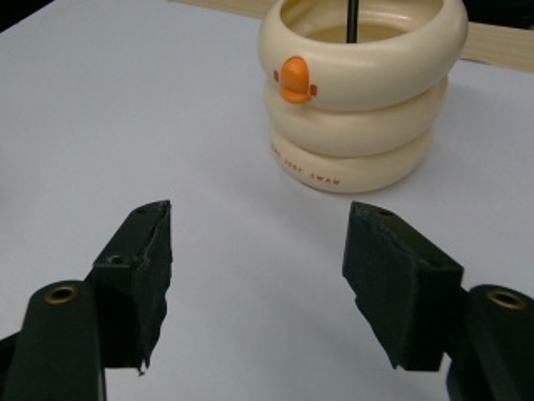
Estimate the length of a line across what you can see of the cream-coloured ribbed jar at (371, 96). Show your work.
True size ≈ 9.3 cm
Opposite edges: (266, 96), (444, 96)
Apparent size = 444 - 266 = 178 px
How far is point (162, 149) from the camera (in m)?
0.291
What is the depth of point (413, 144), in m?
0.205
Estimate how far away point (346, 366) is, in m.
0.170
